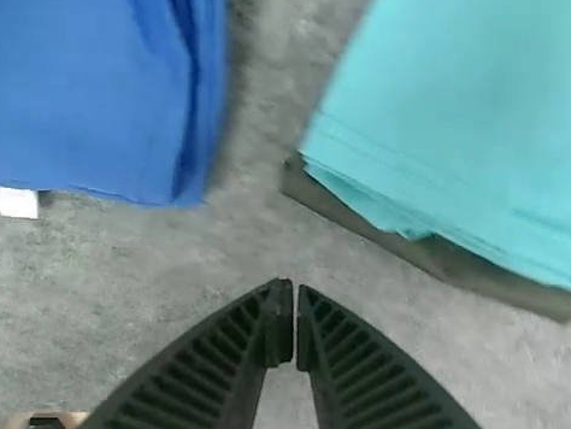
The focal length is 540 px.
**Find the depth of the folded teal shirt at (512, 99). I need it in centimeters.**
21.1cm.

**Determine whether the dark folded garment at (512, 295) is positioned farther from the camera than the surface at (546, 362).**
No.

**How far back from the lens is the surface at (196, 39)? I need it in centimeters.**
23.3cm.

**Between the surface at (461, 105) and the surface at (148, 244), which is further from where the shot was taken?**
The surface at (148, 244).

